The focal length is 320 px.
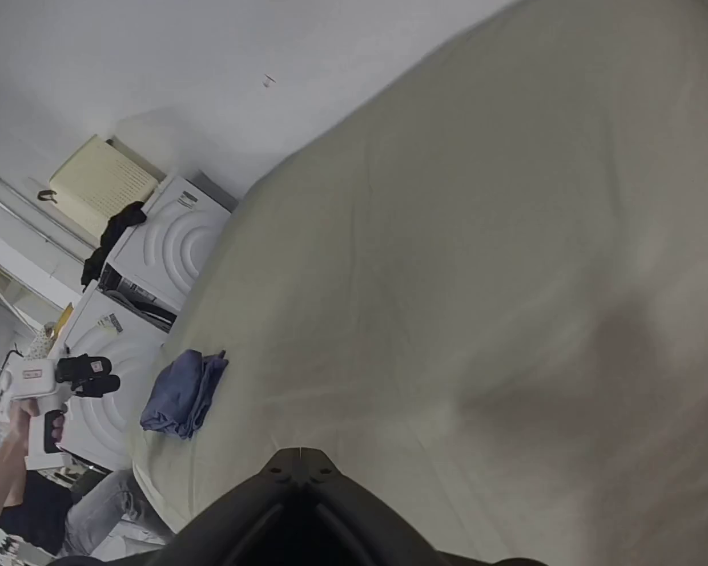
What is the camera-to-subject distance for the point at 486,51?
52.0 cm

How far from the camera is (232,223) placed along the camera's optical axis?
1152mm

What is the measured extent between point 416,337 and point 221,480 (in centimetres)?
30.2

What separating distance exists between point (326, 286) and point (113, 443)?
990 millimetres

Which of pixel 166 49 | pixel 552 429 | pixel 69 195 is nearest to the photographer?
pixel 552 429

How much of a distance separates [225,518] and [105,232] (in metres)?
1.442

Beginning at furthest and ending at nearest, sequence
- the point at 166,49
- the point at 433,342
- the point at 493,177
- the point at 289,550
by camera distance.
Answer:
the point at 166,49 → the point at 493,177 → the point at 433,342 → the point at 289,550

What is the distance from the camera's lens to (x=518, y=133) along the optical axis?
329 millimetres

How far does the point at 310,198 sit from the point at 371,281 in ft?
1.246

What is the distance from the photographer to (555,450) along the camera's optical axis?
0.499 feet

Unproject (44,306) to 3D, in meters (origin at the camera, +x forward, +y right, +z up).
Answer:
(2.842, -3.921, -0.206)

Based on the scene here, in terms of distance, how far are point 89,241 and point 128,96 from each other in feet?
3.323

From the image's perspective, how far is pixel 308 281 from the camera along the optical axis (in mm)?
474

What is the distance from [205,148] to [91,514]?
159.5cm

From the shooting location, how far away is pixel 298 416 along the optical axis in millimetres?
318

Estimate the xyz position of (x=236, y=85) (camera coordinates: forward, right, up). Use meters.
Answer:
(1.030, -0.411, 0.757)

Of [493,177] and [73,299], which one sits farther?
[73,299]

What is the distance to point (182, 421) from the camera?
44.9cm

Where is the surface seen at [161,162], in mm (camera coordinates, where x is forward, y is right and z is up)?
(1387, -949, 643)

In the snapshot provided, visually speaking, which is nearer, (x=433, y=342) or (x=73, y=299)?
(x=433, y=342)

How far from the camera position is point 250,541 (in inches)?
2.13

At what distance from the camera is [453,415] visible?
0.213 m

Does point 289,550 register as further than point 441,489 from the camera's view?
No
